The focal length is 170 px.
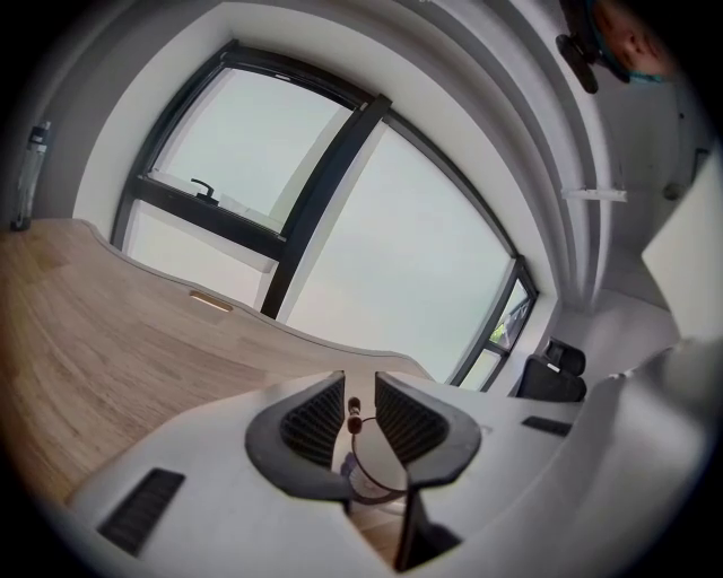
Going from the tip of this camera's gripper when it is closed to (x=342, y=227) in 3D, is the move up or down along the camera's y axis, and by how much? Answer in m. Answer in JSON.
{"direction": "up", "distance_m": 0.349}

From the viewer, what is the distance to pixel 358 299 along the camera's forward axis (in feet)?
2.993

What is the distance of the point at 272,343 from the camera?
0.328 metres

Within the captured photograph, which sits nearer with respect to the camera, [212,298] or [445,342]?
[212,298]

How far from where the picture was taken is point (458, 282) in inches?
43.82

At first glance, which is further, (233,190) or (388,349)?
(388,349)

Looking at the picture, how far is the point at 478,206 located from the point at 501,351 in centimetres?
167.1

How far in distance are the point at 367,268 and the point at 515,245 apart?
138.2cm

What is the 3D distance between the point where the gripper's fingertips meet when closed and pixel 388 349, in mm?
1027

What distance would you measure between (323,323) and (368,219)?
588mm

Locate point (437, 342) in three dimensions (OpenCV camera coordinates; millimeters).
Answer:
(581, 412, 1201)

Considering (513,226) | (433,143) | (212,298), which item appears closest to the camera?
(212,298)

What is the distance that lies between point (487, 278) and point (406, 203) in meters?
0.951

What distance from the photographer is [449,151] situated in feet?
2.463

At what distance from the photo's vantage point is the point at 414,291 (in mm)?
1010

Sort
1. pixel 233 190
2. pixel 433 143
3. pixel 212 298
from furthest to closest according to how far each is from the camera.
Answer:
pixel 433 143
pixel 233 190
pixel 212 298

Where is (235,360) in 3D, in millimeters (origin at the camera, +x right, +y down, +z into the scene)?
(-206, 118, 230)

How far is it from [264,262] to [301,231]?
22.0cm

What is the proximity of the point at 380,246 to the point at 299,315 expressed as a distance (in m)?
0.546

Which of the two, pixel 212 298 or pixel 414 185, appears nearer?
pixel 212 298

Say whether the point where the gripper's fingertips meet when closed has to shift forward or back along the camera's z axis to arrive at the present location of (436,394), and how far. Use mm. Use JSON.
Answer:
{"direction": "back", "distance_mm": 47}

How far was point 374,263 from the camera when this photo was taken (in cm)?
88.7

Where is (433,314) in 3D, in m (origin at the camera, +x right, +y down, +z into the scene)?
(0.493, 0.177, 1.109)

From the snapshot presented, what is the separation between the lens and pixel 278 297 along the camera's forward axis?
0.677 meters

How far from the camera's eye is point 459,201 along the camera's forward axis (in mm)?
956

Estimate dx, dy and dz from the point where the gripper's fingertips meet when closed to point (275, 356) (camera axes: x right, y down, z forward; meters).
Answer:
(-0.174, 0.077, 0.186)

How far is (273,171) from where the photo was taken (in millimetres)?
622
